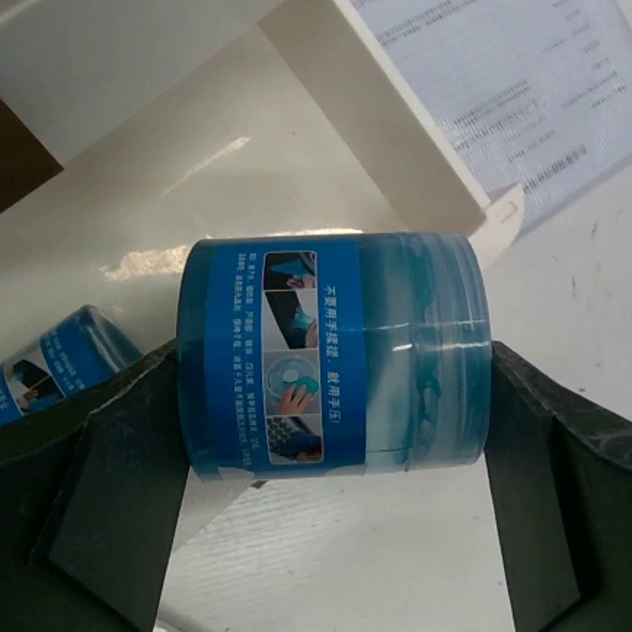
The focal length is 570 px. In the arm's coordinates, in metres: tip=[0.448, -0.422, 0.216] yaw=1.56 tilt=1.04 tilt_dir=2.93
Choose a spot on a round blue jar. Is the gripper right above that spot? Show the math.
Round blue jar: pixel (335, 354)
Going straight down, the gripper lands at: (341, 352)
Gap right in the picture ≈ -0.009 m
Gap up in the picture ≈ 0.000 m
Picture right, in the arm's axes = (cos(yaw), sin(yaw)) = (cos(1.56), sin(1.56)) = (0.011, 1.000)
Picture up, in the arm's axes = (-sin(yaw), cos(yaw)) = (-1.000, 0.011)
Move = gap right · picture right + gap up · picture up = -0.009 · (0.011, 1.000) + 0.000 · (-1.000, 0.011) = (0.000, -0.009) m
Goal = tip + move = (0.448, -0.422) + (0.000, -0.009) = (0.448, -0.431) m
Distance to move = √(0.000² + (-0.009)²) = 0.009 m
Lined up (within 0.02 m)? 0.009 < 0.02, so yes
